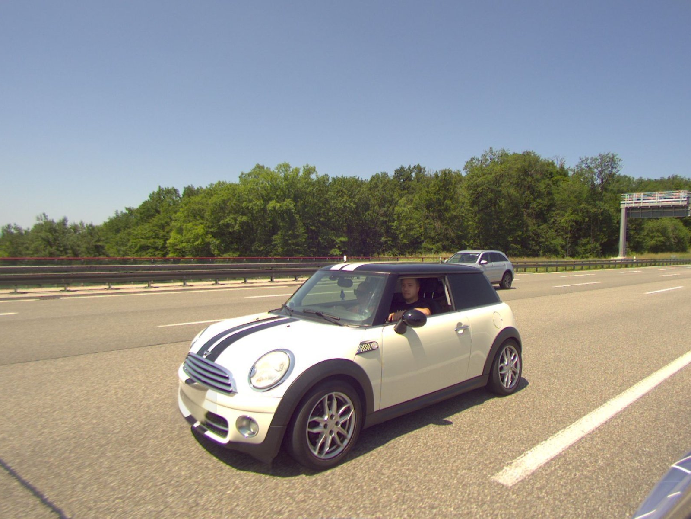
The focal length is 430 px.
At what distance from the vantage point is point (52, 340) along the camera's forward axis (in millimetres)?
7242

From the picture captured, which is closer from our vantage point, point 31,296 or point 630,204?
point 31,296

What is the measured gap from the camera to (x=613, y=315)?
10.4 metres

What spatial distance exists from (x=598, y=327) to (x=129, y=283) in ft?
50.9

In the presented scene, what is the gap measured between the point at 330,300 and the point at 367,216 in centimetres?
6786

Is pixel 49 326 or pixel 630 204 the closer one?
pixel 49 326

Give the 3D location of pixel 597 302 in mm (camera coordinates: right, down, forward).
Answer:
(7853, 1279, 13422)

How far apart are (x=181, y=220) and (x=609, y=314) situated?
69.1 meters

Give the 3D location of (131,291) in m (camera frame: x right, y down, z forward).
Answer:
(-7.58, 1.08, 15.08)

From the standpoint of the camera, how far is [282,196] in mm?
68128

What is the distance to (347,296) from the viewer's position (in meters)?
4.60

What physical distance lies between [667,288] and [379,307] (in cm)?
1950

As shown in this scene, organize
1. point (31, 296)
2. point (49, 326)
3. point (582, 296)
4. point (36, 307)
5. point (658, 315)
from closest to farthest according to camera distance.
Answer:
point (49, 326) → point (658, 315) → point (36, 307) → point (31, 296) → point (582, 296)

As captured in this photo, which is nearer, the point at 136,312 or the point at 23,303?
the point at 136,312

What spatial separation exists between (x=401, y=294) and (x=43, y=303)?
1182 centimetres

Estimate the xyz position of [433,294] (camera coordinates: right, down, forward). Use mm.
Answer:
(936, 360, 4592)

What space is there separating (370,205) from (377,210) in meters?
5.78

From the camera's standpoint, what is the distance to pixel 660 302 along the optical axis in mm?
13438

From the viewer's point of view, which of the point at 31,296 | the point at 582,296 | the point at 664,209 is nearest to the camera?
the point at 31,296

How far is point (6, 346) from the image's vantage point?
22.4 ft

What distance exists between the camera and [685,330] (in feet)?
28.0

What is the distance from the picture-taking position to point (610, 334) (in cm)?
810

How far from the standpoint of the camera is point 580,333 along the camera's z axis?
26.5ft
